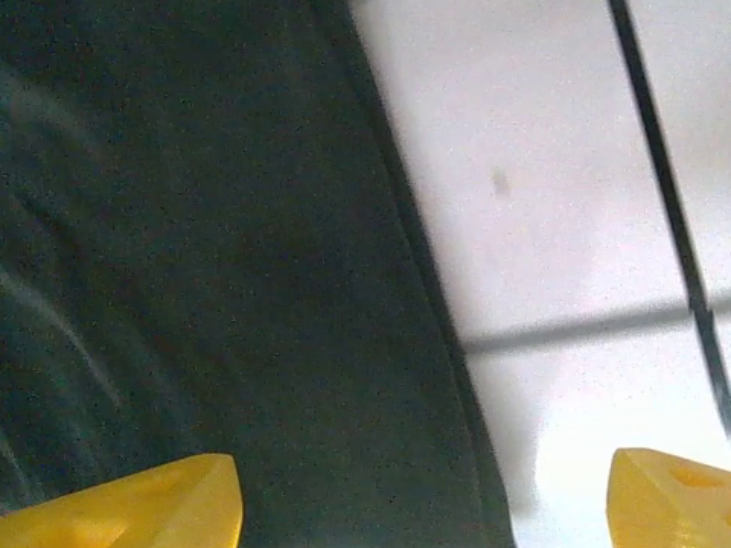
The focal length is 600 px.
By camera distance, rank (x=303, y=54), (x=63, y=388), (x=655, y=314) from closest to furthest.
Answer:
(x=655, y=314) < (x=303, y=54) < (x=63, y=388)

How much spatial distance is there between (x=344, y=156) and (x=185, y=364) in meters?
0.099

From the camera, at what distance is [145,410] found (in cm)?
23.0

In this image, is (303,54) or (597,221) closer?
(597,221)

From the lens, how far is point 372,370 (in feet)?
0.580

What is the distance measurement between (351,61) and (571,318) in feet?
0.285

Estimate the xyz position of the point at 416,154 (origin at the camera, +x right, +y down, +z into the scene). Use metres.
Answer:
(0.013, -0.031, 0.156)

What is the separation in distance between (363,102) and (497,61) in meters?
0.037

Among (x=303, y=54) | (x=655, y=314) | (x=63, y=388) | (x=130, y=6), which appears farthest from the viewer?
(x=63, y=388)

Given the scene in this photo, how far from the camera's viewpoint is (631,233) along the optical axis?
0.136m

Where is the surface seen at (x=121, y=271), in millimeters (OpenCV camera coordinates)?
(-85, -1, 217)

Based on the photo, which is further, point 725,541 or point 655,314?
point 655,314

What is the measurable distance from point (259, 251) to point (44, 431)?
0.157m

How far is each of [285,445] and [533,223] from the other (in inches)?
4.38

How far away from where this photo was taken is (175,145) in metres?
0.192

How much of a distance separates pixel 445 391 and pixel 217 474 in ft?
0.298

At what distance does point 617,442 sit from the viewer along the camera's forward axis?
15.3 cm

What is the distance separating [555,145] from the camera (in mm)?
138

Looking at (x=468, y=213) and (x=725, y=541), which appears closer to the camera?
(x=725, y=541)

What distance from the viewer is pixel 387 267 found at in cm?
16.8

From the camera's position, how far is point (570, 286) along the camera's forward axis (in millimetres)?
146

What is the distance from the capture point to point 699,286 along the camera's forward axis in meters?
0.132

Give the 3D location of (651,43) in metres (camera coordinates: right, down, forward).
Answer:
(0.061, -0.049, 0.122)
